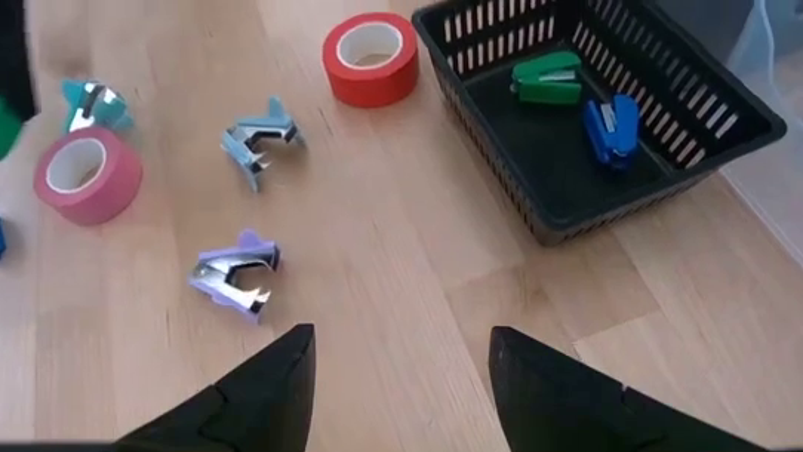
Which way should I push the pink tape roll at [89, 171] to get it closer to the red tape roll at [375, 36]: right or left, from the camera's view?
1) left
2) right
2)
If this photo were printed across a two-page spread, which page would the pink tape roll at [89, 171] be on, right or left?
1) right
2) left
2)
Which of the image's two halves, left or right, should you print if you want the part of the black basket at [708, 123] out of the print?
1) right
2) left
2)
